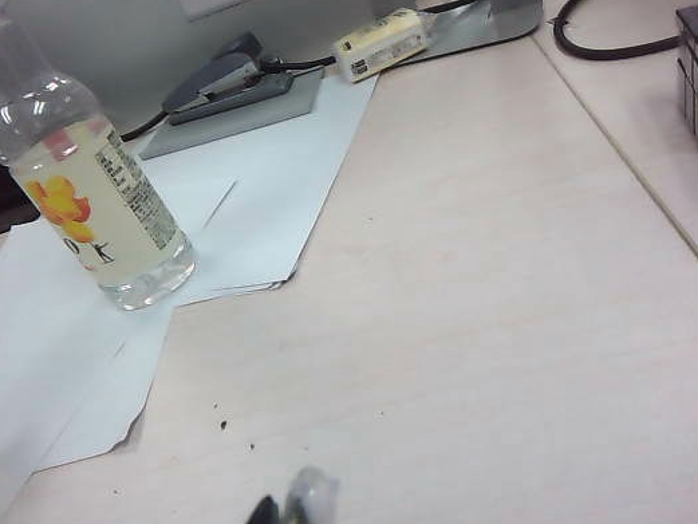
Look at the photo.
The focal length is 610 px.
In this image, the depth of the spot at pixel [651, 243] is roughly 290 millimeters.
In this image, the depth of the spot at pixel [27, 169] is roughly 332 millimeters.
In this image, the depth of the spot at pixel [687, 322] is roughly 250 millimeters.
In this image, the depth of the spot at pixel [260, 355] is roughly 321 millimeters.
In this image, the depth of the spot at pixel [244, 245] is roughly 411 millimeters.
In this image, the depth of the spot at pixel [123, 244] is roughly 366 millimeters.
